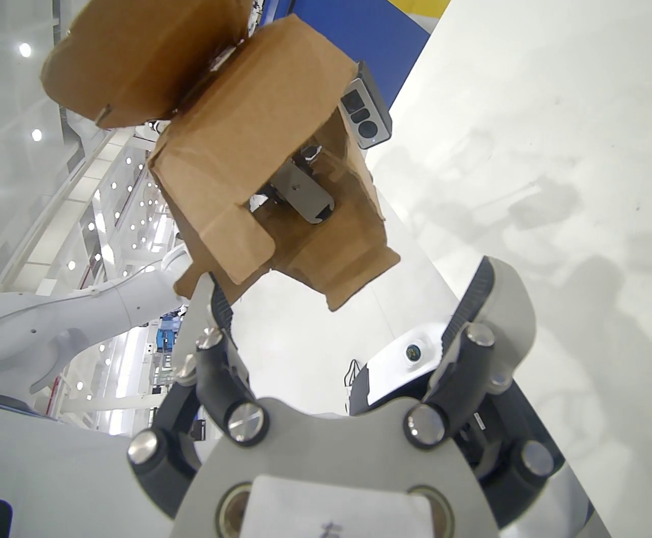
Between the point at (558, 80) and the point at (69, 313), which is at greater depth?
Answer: the point at (69, 313)
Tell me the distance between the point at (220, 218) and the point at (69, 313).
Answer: 468 mm
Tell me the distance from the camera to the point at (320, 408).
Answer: 1836 mm
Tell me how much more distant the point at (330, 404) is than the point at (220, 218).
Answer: 1649 mm
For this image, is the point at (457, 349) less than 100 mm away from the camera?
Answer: yes
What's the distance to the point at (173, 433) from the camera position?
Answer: 67 mm
